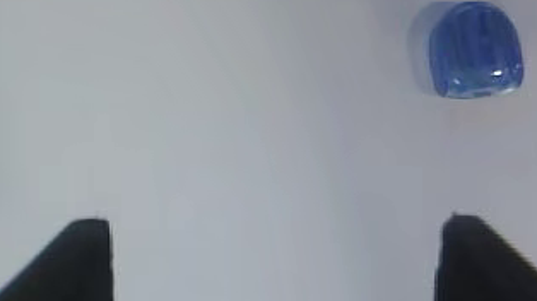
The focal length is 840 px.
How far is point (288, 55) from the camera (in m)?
0.374
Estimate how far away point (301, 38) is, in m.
0.375
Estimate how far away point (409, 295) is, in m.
0.355
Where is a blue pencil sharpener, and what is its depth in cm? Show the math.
Pixel: (476, 62)
Edges: (476, 2), (476, 96)
Span in pixels = 96 - 2 = 94 px
True span ≈ 4.0 cm
Depth = focal length * true span / span in pixels = 840 * 4.0 / 94 = 35.7 cm
